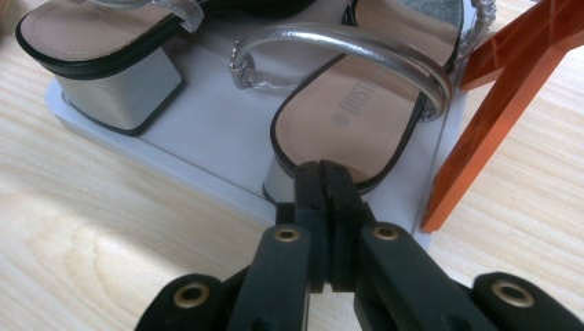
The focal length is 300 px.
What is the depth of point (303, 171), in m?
0.088
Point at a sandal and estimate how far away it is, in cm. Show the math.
Pixel: (338, 124)
Edges: (340, 26), (382, 179)
Size in the image = sqrt((382 - 340)^2 + (179 - 26)^2) = 159 px
Real size: about 5.8 cm
Depth = focal length * real size / size in the image = 300 * 5.8 / 159 = 10.9 cm
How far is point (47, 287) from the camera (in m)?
0.144
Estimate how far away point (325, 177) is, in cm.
8.6
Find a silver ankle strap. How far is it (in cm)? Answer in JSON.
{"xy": [347, 39], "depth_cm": 10.9}
